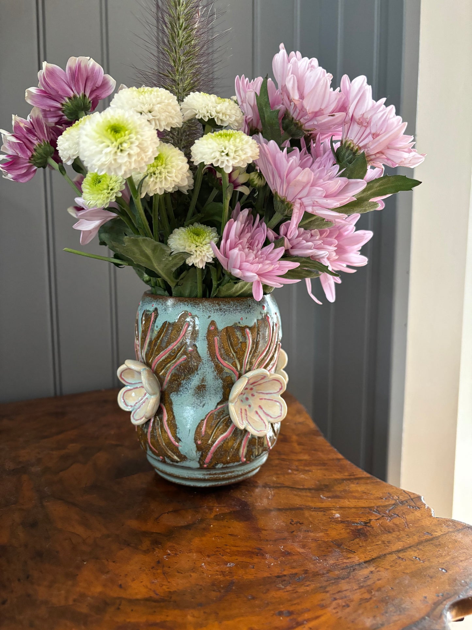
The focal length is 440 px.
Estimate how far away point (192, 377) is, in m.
0.549
